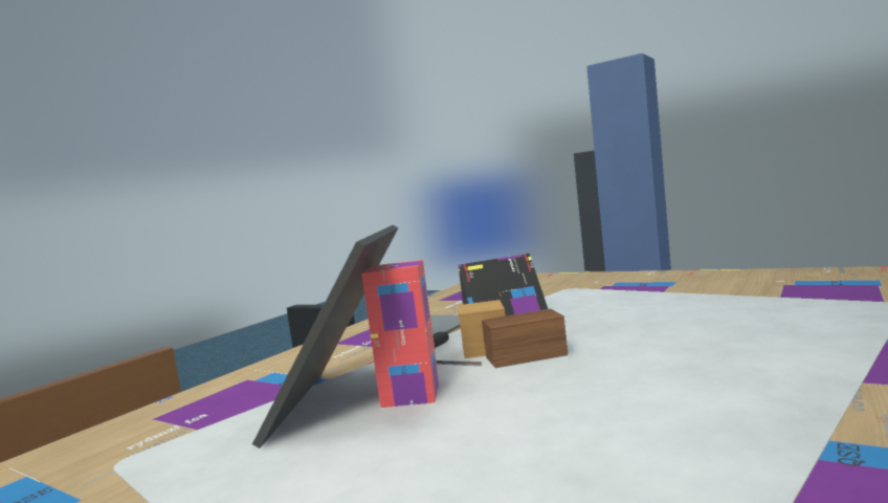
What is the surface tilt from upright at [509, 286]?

Roughly 31 deg.

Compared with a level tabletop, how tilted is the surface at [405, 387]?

Roughly 90 deg.

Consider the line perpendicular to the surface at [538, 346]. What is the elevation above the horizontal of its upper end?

Roughly 0 deg.

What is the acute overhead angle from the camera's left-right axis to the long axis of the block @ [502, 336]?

Roughly 10 deg.

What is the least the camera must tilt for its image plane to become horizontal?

Roughly 84 deg.

